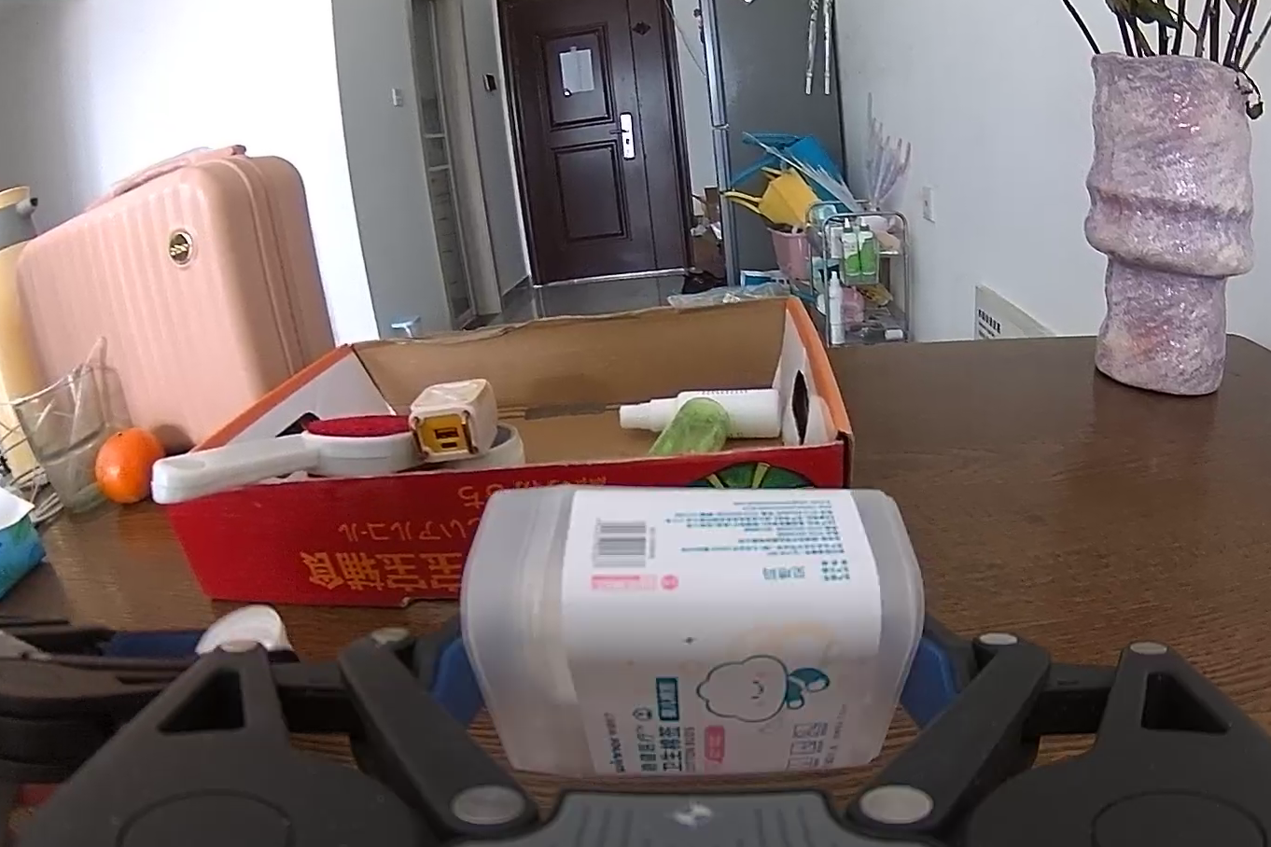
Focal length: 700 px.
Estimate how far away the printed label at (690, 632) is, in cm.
11.1
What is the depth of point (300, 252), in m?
0.51
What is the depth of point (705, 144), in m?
4.30
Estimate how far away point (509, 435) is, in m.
0.39
